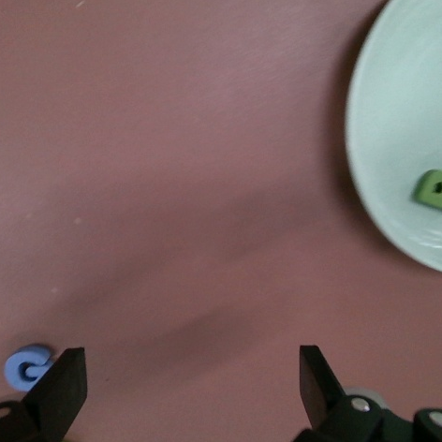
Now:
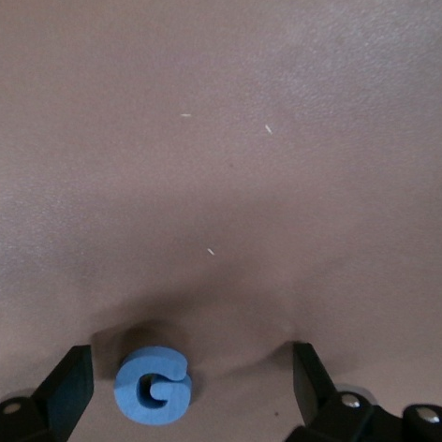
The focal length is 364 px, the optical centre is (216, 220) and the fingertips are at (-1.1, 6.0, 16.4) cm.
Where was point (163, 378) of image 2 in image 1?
[32, 364]
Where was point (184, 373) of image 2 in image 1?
[45, 360]
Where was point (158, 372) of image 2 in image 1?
[30, 361]
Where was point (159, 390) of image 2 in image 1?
[31, 371]
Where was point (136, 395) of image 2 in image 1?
[17, 374]
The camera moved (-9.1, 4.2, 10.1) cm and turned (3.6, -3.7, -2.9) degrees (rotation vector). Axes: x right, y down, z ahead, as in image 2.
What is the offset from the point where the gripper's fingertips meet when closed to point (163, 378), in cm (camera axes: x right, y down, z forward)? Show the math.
Same point in image 1: (32, 364)
Lens distortion: small
With the camera's turn undone = (32, 364) rotated by (-3.6, 3.7, 2.9) degrees = (49, 377)
Parallax in x = 49 − 163 = -114 px
Pixels from centre = 49 − 216 = -167 px
Depth = (focal length × move right − pixels from centre × move ahead) ÷ parallax = (364 × (-9.1) − (-167) × 10.1) ÷ (-114) = (-3312.4 − (-1686.7)) ÷ (-114) = -1625.7 ÷ (-114) = 14.3 cm
Right of the camera = (x − centre x) × depth ÷ focal length = (163 − 216) × 14.3 ÷ 364 = -2.1 cm
Down from the camera = (y − centre y) × depth ÷ focal length = (378 − 220) × 14.3 ÷ 364 = 6.2 cm
From the fingertips = (right, down, depth) − fingertips = (-2.1, 6.2, 14.3) − (-1.1, 6.0, 16.4) = (-1.0, 0.2, -2.1) cm
Between the fingers? yes
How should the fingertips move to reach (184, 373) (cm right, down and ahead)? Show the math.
Same point in image 1: (45, 360)
Lens distortion: small
With the camera's turn undone = (45, 360) rotated by (-3.6, 3.7, 2.9) degrees = (62, 374)
Parallax in x = 62 − 184 = -122 px
Pixels from centre = 62 − 216 = -154 px
Depth = (focal length × move right − pixels from centre × move ahead) ÷ parallax = (364 × (-9.1) − (-154) × 10.1) ÷ (-122) = (-3312.4 − (-1555.4)) ÷ (-122) = -1757 ÷ (-122) = 14.4 cm
Right of the camera = (x − centre x) × depth ÷ focal length = (184 − 216) × 14.4 ÷ 364 = -1.3 cm
Down from the camera = (y − centre y) × depth ÷ focal length = (373 − 220) × 14.4 ÷ 364 = 6.1 cm
From the fingertips = (right, down, depth) − fingertips = (-1.3, 6.1, 14.4) − (-1.1, 6.0, 16.4) = (-0.2, 0.1, -2.0) cm
Between the fingers? yes
